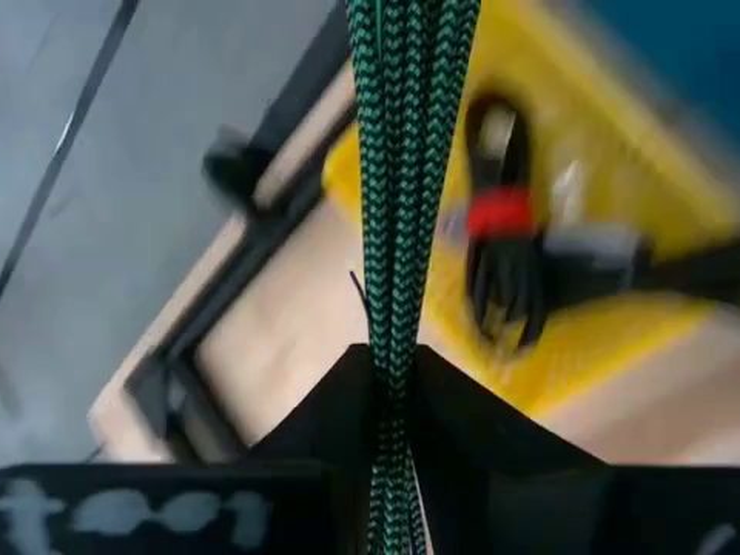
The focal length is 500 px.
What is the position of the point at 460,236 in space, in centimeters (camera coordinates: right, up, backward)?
(4.5, 2.0, -25.4)

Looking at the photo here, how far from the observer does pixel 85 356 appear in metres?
2.02

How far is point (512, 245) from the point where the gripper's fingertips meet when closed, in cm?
13.1

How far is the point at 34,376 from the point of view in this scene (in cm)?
225.5

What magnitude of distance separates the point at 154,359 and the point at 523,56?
33.3 centimetres

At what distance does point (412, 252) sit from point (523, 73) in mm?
197

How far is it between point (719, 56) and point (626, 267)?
0.10m

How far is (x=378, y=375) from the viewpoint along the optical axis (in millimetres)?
91

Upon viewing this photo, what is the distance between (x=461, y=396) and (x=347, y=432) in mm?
22

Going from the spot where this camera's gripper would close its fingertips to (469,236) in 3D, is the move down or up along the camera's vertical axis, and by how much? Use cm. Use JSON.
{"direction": "up", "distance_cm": 3.9}

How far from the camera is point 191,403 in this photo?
15.06 inches

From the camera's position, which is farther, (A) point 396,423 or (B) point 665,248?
(B) point 665,248

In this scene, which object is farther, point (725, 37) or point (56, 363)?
point (56, 363)

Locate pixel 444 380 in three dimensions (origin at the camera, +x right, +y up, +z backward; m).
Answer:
(0.013, -0.018, -0.087)

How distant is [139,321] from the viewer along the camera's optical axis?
5.906 feet

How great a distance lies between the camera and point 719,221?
213 millimetres

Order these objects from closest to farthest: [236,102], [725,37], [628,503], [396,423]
[628,503] → [396,423] → [725,37] → [236,102]

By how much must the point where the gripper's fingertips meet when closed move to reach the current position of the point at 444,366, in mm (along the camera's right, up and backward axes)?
(9, 4, 16)

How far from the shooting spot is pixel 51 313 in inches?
82.78

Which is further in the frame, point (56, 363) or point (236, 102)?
point (56, 363)

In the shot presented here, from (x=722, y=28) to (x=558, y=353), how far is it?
5.82 inches

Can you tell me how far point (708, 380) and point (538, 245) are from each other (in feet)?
0.32

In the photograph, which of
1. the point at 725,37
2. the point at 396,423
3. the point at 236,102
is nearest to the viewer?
the point at 396,423

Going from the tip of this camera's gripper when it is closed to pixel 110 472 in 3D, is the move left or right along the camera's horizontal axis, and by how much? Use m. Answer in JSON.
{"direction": "left", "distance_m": 0.024}

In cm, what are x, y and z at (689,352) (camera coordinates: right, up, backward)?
(14.5, -3.4, -23.1)

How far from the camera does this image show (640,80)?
8.84 inches

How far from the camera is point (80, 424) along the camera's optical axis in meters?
2.13
